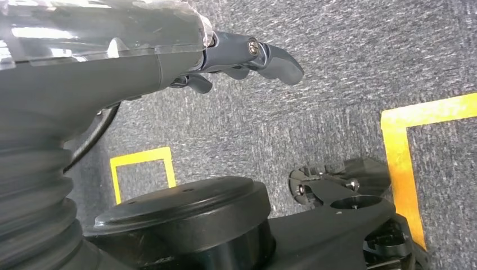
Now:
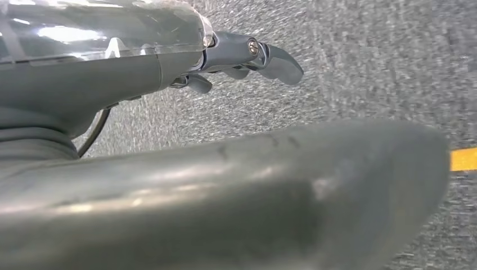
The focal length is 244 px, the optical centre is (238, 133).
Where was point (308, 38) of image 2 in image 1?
out of view
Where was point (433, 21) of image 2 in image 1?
out of view
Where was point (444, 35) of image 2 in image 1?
out of view
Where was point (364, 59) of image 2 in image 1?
out of view
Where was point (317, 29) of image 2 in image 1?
out of view
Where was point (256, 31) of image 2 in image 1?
out of view
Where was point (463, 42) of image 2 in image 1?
out of view
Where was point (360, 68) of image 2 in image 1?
out of view
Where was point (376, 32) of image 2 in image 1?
out of view
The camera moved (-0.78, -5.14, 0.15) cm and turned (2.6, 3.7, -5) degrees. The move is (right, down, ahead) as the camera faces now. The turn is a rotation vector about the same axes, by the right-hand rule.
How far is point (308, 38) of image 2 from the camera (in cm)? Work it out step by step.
In image 1: out of view, so can't triangulate
Estimated depth ≈ 30.4 cm
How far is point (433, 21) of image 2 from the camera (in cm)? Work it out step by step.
In image 1: out of view, so can't triangulate
Estimated depth ≈ 24.3 cm
